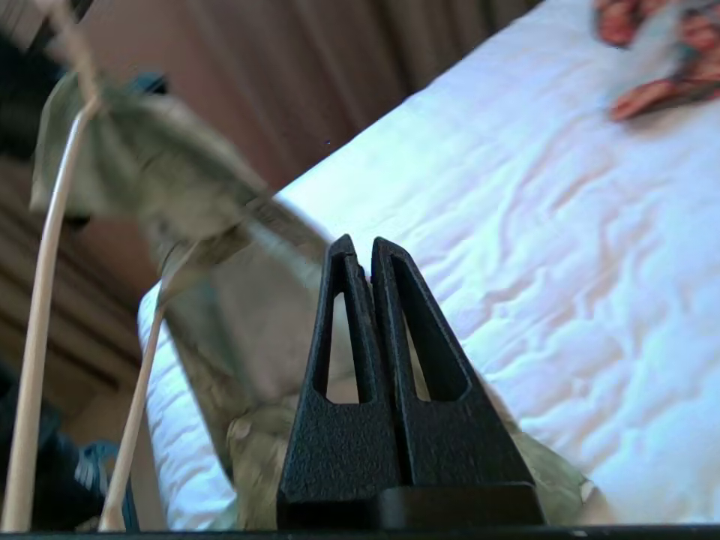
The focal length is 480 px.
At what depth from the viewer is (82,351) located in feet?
4.941

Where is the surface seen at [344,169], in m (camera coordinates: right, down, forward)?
(-0.031, -0.188, 0.900)

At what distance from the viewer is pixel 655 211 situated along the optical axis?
0.569 meters

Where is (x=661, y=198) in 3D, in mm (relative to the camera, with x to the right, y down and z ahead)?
(349, -83, 577)

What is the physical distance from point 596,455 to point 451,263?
0.291m

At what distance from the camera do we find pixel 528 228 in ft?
2.074

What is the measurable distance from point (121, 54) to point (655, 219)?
1300 millimetres

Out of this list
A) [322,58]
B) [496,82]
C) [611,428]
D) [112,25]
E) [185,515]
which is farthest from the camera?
[322,58]

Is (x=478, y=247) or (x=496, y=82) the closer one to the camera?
(x=478, y=247)

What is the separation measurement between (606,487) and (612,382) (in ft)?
0.323

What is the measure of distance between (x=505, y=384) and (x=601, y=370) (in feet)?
0.297

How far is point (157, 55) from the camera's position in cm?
129.2

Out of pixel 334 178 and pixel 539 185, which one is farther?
pixel 334 178

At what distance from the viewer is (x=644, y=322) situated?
1.613 ft

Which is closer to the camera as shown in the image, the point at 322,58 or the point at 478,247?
the point at 478,247

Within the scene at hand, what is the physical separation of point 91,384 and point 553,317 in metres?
1.581

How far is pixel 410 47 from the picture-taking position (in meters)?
1.522

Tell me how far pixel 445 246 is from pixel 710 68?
41.2 centimetres

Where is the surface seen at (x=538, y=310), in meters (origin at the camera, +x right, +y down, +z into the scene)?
(0.198, 0.045, 0.550)

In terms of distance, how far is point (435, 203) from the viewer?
73.7 cm

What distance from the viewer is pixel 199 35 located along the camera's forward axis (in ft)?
4.320

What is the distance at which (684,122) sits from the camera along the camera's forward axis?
2.092 feet

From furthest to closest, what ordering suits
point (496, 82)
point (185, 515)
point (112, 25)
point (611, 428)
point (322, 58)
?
1. point (322, 58)
2. point (112, 25)
3. point (496, 82)
4. point (185, 515)
5. point (611, 428)
